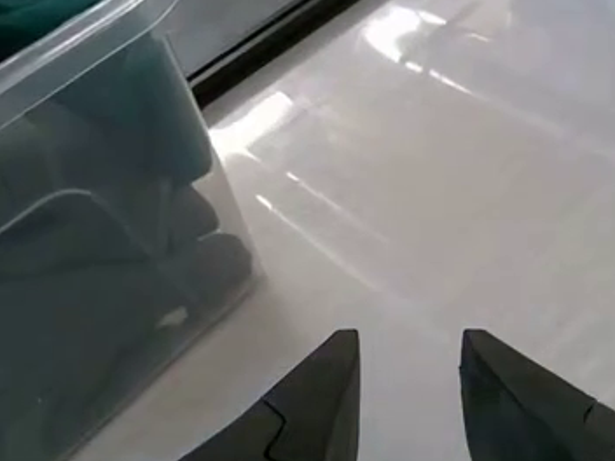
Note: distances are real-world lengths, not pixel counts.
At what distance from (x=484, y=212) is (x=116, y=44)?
0.594 ft

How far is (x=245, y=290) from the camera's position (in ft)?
0.923

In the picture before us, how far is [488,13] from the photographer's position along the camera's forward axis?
38.1 centimetres

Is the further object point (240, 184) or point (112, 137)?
point (240, 184)

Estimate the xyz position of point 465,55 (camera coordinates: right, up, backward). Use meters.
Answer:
(0.101, 0.112, -0.358)

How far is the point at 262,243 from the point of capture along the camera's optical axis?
0.299 metres

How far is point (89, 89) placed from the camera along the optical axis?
0.183 meters

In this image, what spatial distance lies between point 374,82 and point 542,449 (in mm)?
321

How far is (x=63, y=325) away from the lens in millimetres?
211

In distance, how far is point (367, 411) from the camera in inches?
8.90

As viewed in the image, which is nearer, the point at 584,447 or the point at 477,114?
the point at 584,447

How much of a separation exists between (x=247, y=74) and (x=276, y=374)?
23.0 cm

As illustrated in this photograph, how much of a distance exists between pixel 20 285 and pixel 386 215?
6.61 inches

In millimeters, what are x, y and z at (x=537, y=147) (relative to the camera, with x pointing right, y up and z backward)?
(123, 44, -293)

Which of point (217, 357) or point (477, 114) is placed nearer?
point (217, 357)

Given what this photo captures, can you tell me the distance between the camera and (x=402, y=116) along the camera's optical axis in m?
0.336

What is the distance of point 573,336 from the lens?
222 mm

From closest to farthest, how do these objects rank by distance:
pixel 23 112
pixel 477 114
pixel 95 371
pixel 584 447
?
pixel 584 447 < pixel 23 112 < pixel 95 371 < pixel 477 114

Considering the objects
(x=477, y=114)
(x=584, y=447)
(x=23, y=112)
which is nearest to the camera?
(x=584, y=447)

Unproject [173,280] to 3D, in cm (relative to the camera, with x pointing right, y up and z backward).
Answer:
(-5.5, -2.1, -24.1)

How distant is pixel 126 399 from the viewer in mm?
255

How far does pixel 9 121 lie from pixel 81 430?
0.141 meters

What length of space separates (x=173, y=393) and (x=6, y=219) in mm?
113
